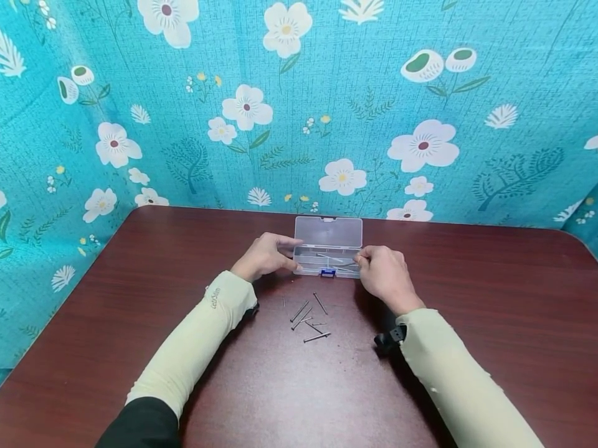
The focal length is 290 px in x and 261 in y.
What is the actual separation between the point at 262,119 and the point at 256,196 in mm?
211

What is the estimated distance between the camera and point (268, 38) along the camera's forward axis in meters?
0.43

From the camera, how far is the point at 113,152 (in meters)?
0.61

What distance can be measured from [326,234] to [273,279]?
0.15m

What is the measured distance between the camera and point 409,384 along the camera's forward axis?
0.46m

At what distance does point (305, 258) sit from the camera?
2.008 ft

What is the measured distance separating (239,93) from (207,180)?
0.24m

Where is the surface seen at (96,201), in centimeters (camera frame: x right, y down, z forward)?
(-41.6, -5.2, 55.6)

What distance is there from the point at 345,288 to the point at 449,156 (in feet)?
1.08

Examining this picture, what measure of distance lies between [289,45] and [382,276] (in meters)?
0.41

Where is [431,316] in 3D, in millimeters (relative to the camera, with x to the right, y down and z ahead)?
(168, 132, 405)

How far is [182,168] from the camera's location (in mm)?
638

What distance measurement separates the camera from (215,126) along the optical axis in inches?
21.63

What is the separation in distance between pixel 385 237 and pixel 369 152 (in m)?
0.22

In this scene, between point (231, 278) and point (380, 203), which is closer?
point (231, 278)

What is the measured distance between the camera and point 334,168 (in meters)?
0.61

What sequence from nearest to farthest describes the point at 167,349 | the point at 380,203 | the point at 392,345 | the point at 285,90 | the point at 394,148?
the point at 167,349 < the point at 392,345 < the point at 285,90 < the point at 394,148 < the point at 380,203

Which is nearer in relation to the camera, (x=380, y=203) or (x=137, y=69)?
(x=137, y=69)

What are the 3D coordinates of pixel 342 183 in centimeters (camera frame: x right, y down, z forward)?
(8.9, -9.4, 64.0)

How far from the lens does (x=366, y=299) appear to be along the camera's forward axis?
55.0 centimetres

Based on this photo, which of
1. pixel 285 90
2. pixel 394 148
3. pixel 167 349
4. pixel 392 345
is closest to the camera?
pixel 167 349

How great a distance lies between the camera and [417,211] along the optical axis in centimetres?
69.5

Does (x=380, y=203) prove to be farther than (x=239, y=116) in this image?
Yes
